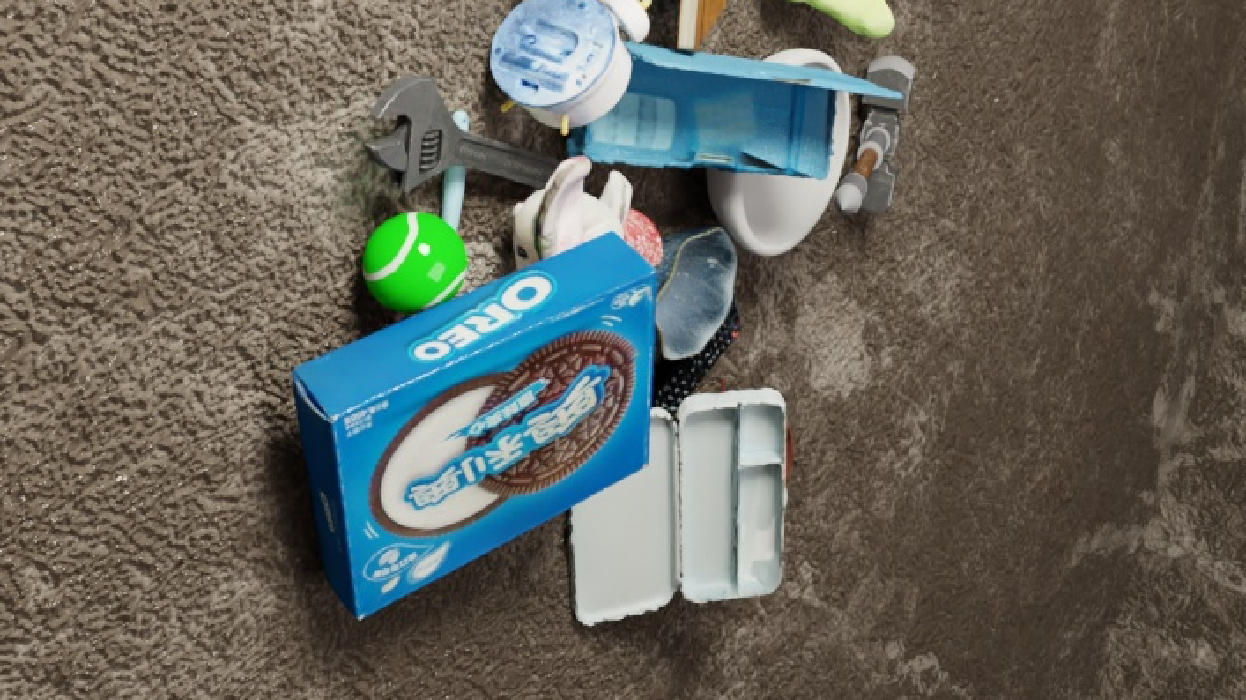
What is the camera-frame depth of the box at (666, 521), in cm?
134.2
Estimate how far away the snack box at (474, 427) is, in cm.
106.6
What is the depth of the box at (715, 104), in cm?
119.5
